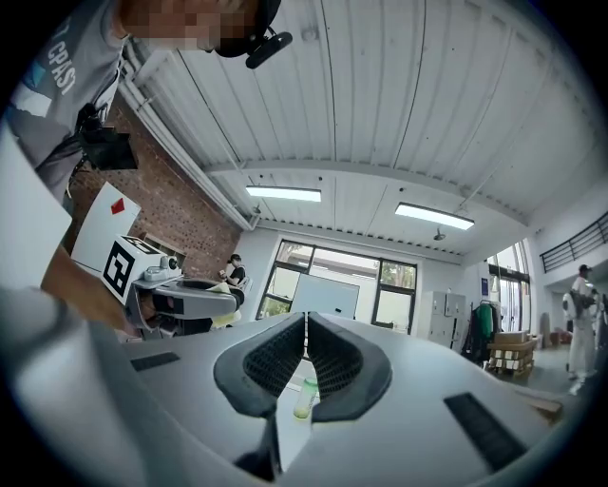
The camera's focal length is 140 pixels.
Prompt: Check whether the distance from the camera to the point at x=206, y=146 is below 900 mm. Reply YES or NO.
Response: NO

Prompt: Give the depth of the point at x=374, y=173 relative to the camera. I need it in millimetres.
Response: The point at x=374, y=173 appears at a camera distance of 1483 mm.

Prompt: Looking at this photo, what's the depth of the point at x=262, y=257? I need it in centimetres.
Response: The z-distance from the camera to the point at x=262, y=257 is 350.9 cm.

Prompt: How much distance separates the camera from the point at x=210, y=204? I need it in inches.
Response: The depth of the point at x=210, y=204 is 104.2 in.

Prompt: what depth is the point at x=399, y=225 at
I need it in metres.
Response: The z-distance from the camera to the point at x=399, y=225 is 2.454 m.

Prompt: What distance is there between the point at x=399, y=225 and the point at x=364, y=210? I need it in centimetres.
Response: The point at x=399, y=225 and the point at x=364, y=210 are 79.9 cm apart.

